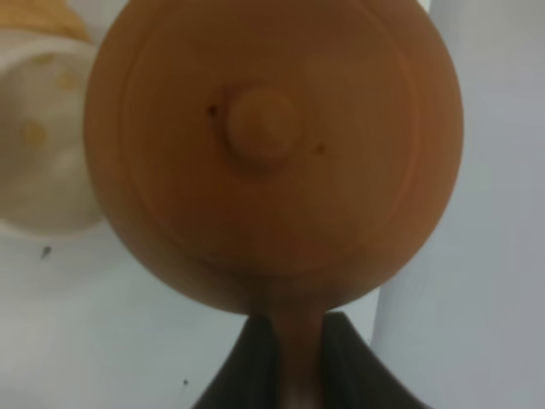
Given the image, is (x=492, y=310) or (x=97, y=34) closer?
(x=97, y=34)

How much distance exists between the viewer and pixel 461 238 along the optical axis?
0.420 m

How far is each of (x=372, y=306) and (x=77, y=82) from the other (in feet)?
1.137

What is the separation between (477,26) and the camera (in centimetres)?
38.2

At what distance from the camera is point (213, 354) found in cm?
30.0

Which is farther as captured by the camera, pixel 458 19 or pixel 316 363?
pixel 458 19

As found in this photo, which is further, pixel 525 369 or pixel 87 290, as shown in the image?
pixel 525 369

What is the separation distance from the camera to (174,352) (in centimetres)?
27.7

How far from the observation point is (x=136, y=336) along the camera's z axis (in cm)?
25.3

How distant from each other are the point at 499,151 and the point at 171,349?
0.276 metres

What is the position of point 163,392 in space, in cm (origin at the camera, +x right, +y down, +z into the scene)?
(-5.9, 10.0, 28.0)

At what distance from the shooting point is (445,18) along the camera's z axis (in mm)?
396

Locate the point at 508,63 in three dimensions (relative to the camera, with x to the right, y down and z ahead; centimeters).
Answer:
(16.7, -10.1, 37.4)

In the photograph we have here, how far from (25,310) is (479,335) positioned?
0.349 meters

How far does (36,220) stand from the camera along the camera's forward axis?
0.160 meters

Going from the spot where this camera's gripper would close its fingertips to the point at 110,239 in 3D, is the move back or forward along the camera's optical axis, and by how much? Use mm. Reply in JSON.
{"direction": "forward", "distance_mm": 104}

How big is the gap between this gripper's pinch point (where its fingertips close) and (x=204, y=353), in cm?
18.7

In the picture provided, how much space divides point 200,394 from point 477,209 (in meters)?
0.251

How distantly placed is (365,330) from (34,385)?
309 mm

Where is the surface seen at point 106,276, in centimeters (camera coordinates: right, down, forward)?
(-7.4, 3.1, 22.8)

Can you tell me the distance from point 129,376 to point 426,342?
285 mm

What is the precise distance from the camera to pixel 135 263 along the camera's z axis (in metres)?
0.239

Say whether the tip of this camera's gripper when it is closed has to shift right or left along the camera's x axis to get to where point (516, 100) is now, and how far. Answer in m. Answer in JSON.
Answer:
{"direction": "right", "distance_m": 0.171}

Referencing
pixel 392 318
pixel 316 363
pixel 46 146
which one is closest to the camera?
pixel 316 363

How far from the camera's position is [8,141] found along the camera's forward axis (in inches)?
6.78

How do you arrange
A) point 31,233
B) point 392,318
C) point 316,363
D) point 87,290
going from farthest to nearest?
point 392,318
point 87,290
point 31,233
point 316,363

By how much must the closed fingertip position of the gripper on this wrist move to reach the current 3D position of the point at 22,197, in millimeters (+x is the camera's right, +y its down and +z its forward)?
(-85, -32, 51)
